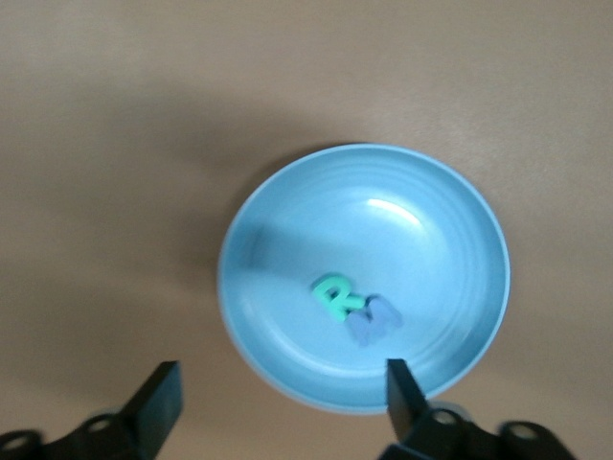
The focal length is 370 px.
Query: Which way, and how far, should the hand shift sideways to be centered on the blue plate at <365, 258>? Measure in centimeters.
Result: 5 centimeters to the right, roughly.
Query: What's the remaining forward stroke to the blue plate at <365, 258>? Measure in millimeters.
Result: 108 millimeters or so.
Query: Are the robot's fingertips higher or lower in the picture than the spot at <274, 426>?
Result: The robot's fingertips are higher in the picture.
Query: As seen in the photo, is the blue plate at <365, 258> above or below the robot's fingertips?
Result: In the photo, the blue plate at <365, 258> is above the robot's fingertips.
